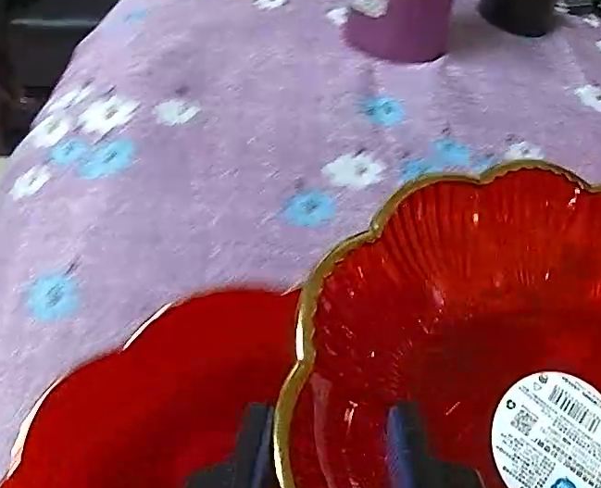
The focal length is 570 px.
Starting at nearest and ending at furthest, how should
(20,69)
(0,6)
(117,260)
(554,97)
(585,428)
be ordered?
(585,428) → (117,260) → (554,97) → (0,6) → (20,69)

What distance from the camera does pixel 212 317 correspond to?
0.560 feet

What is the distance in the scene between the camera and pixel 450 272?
6.16 inches

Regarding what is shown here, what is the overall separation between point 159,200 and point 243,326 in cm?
9.7

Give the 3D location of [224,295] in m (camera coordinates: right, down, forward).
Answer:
(-0.023, 0.016, 0.173)

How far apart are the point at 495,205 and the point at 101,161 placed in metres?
0.18

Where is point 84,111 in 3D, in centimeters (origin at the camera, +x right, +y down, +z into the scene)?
(-11.2, -6.9, 27.5)

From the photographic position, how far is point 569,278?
163mm

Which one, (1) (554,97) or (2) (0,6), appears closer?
(1) (554,97)

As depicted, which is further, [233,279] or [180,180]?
[180,180]

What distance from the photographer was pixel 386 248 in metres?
0.15

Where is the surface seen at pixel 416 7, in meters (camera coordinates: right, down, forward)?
(0.065, -0.137, 0.304)

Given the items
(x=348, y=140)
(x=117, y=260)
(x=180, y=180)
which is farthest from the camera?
(x=348, y=140)

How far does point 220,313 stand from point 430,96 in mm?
203

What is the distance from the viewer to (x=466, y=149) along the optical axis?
0.961 ft

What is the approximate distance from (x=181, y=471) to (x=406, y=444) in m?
0.09

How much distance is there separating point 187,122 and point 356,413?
0.628 feet

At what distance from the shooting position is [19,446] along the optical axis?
141mm

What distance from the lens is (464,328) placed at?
0.509 ft

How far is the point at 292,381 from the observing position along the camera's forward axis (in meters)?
0.12

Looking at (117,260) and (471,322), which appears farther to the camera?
(117,260)

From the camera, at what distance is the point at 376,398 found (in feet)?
0.45

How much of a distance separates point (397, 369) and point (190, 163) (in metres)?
0.16
